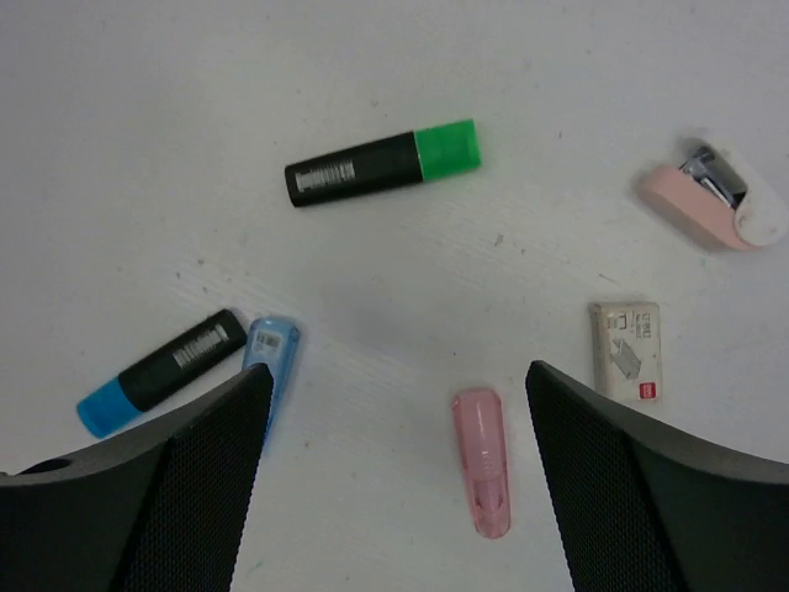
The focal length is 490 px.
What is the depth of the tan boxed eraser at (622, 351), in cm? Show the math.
Physical size ≈ 3.3 cm
Edges: (594, 353), (659, 350)
Apparent size = √((659 − 594)² + (353 − 350)²) = 65 px
Distance from the camera = focal length × physical size ÷ apparent size = 490 × 3.3 ÷ 65 = 24.9 cm
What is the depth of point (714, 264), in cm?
26.3
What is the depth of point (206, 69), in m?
0.27
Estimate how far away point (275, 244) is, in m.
0.28
